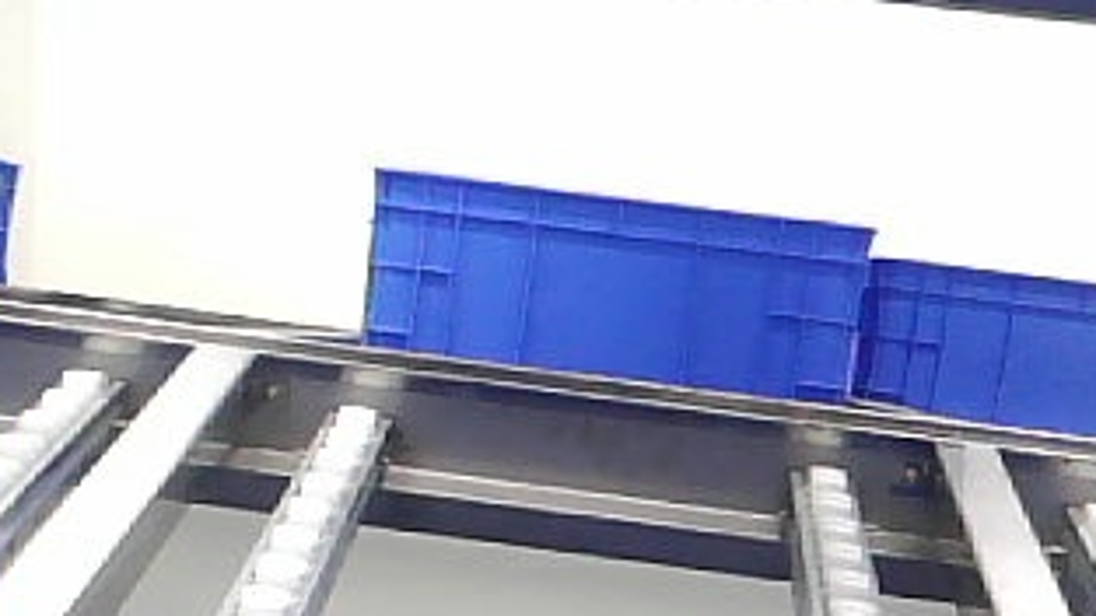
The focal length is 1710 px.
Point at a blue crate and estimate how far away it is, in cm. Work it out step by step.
Pixel: (502, 274)
Edges: (373, 257), (852, 316)
Span in pixels = sqrt((852 - 373)^2 + (316 - 257)^2) = 483 px
Physical span ≈ 36.2 cm
Distance = focal length * physical span / span in pixels = 1710 * 36.2 / 483 = 128.2 cm
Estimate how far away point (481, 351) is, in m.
1.299
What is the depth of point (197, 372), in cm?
98.8
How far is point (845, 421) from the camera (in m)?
1.013
